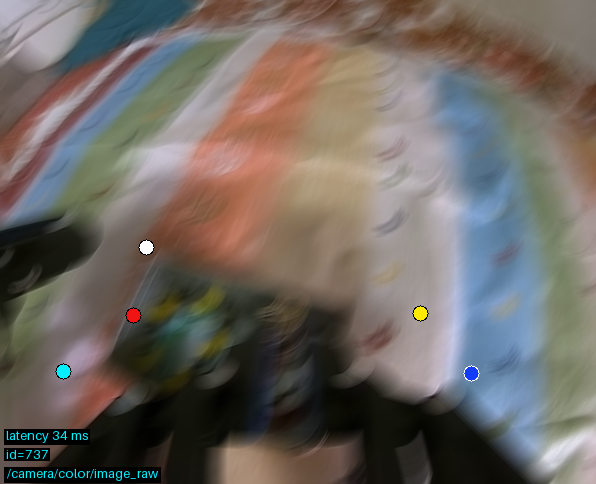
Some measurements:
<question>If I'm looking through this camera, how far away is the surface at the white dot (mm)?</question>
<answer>The distance between the lens and the surface at the white dot is 256 mm.</answer>
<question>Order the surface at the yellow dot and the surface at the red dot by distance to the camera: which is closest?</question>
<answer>In this photo, of the surface at the yellow dot and the surface at the red dot, the one closer to the camera is the surface at the red dot.</answer>
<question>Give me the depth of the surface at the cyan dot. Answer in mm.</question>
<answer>Relative to the camera, the surface at the cyan dot sits at a depth of 175 mm.</answer>
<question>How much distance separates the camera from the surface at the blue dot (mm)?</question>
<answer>The camera sees the surface at the blue dot at a depth of 204 mm.</answer>
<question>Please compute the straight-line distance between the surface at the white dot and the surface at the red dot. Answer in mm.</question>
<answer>Between the surface at the white dot and the surface at the red dot, the distance is 101 mm.</answer>
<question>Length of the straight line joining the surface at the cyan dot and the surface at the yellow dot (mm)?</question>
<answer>The straight-line distance between the surface at the cyan dot and the surface at the yellow dot is 312 mm.</answer>
